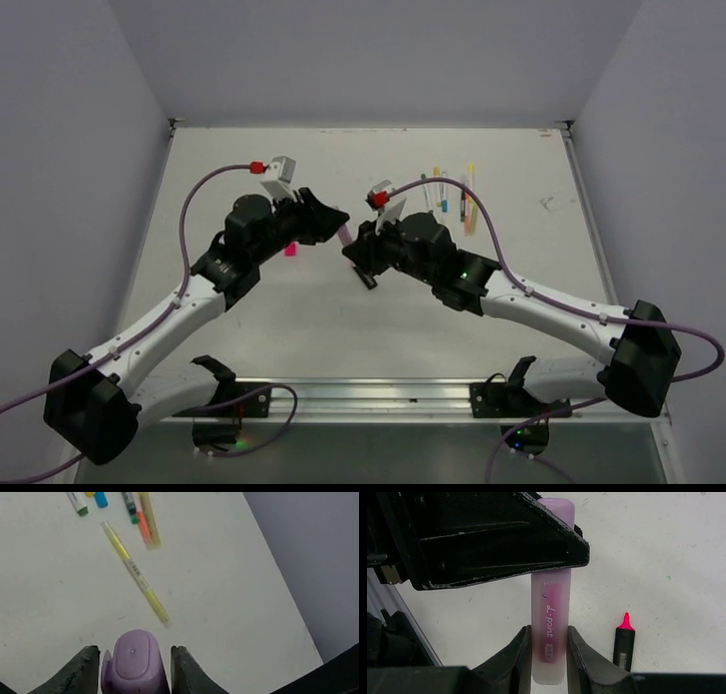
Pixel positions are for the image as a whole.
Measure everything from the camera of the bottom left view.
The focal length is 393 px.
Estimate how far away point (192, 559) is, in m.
0.58
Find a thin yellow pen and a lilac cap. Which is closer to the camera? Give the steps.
Thin yellow pen: at (134, 574), depth ~ 48.6 cm
Lilac cap: at (137, 666), depth ~ 12.5 cm
Depths: 12.5 < 48.6
Answer: lilac cap
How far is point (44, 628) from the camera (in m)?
0.39
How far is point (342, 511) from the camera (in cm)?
69.5
